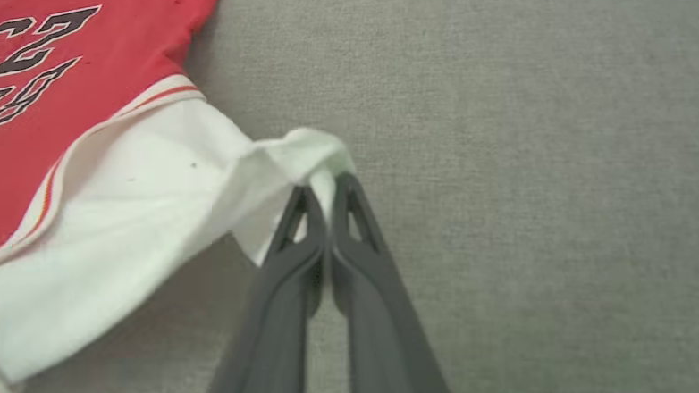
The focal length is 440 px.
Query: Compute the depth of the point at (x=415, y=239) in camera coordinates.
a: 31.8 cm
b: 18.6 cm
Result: b
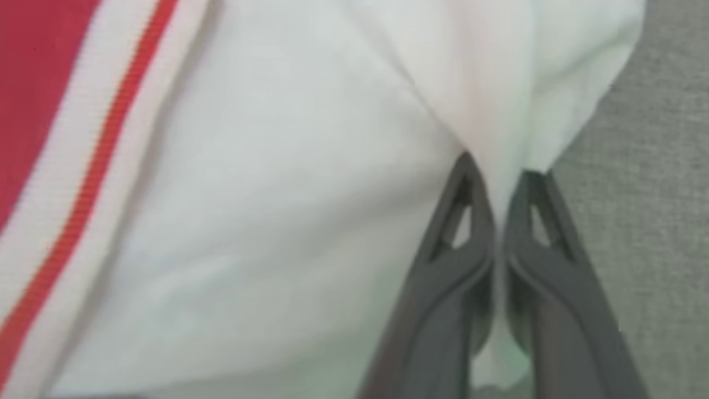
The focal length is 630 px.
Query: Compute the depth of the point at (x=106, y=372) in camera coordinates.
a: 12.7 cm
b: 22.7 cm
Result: a
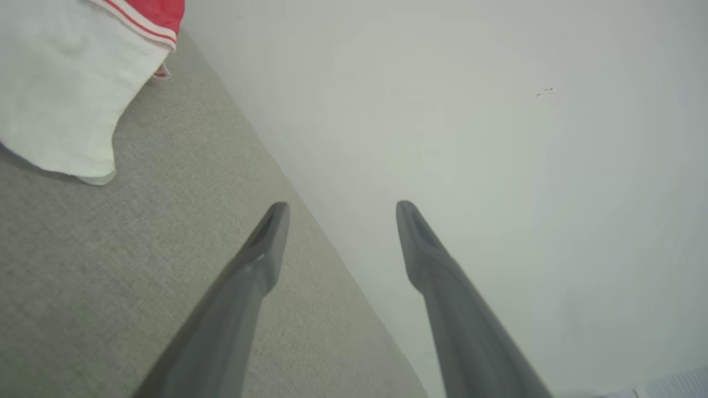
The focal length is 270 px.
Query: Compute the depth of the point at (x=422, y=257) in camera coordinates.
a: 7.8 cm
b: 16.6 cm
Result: a
